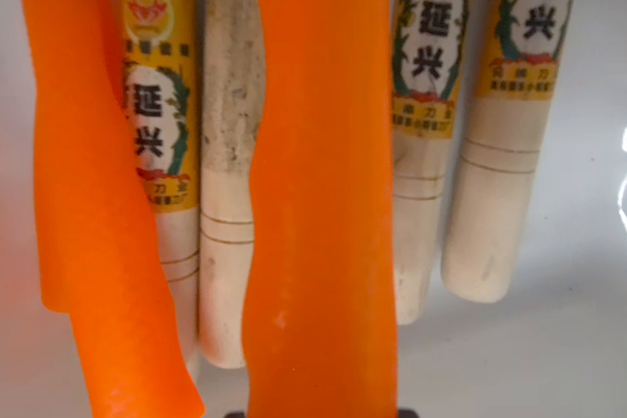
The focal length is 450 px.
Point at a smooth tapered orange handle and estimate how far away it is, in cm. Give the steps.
Location: (319, 330)
Opposite edges: (251, 186), (391, 186)
Apparent span = 391 - 251 = 140 px
Real span ≈ 2.5 cm
Depth = focal length · real span / apparent span = 450 · 2.5 / 140 = 8.0 cm
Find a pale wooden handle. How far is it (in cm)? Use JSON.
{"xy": [234, 34], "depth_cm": 12.4}
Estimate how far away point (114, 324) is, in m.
0.126
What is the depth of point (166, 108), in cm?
12.9
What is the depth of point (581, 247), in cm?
17.0
